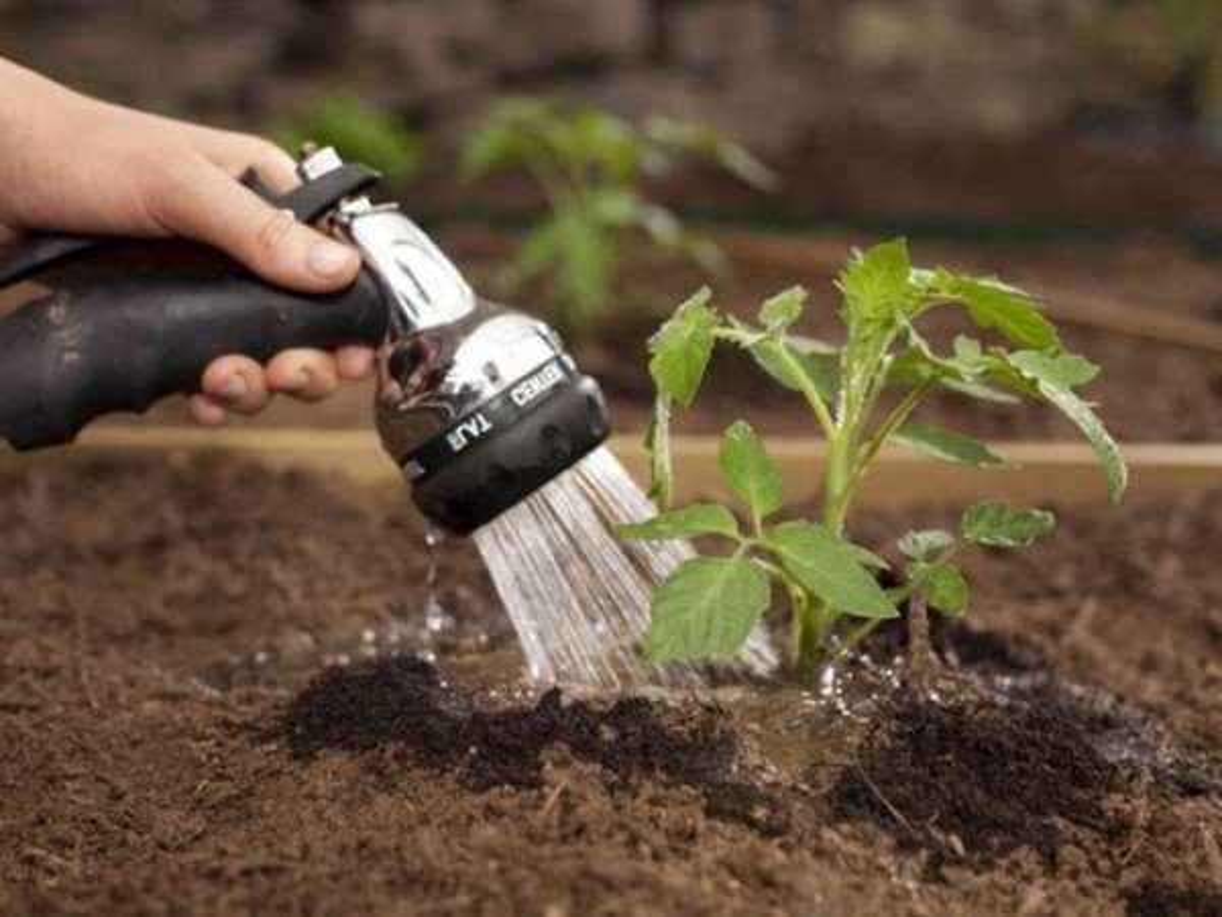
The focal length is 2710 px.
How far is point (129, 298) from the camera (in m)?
0.862
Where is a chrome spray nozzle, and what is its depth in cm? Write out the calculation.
Pixel: (463, 378)
Edges: (328, 149), (532, 492)
Size in pixels = √((532 - 328)² + (492 - 149)²) = 399 px
Real size ≈ 12.5 cm
Distance from the camera = focal length · real size / size in pixels = 2710 · 12.5 / 399 = 84.9 cm
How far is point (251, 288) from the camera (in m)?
0.877
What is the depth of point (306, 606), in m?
1.038
